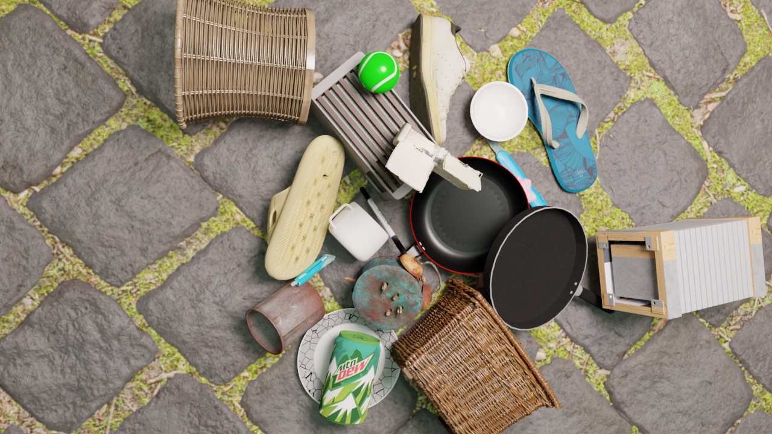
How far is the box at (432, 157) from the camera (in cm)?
83.4
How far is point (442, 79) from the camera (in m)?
0.96
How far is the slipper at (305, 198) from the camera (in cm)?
96.5
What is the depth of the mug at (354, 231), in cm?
96.5
